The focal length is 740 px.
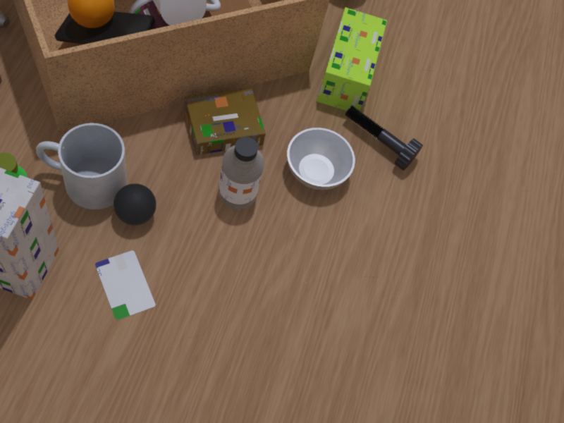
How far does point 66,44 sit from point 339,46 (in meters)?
0.418

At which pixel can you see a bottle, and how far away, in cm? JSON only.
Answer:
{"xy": [240, 174], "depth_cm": 97.1}

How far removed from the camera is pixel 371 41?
3.722 feet

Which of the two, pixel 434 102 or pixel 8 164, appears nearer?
pixel 8 164

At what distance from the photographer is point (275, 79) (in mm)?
1166

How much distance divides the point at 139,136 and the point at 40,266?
0.254 meters

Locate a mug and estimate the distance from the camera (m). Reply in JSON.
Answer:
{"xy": [89, 159], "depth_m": 1.045}

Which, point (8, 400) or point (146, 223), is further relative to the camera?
point (146, 223)

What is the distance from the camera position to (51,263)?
96.5 centimetres

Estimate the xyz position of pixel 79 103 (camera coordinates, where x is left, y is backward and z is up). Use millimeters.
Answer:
(279, -1017, 149)

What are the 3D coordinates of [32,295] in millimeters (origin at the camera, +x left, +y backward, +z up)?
(317, -937, -107)

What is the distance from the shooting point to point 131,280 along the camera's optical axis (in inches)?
38.36

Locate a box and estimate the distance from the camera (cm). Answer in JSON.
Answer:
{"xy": [223, 120], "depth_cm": 107.7}

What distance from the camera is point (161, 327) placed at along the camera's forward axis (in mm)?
952

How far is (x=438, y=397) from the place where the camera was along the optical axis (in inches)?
37.93

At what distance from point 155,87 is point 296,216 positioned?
27.4 centimetres

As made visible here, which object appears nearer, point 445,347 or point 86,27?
point 445,347

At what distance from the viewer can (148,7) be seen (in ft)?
3.566

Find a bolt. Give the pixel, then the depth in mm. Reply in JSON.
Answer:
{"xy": [387, 138], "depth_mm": 1106}

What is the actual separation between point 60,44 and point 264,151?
1.170 feet

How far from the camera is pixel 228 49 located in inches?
41.32
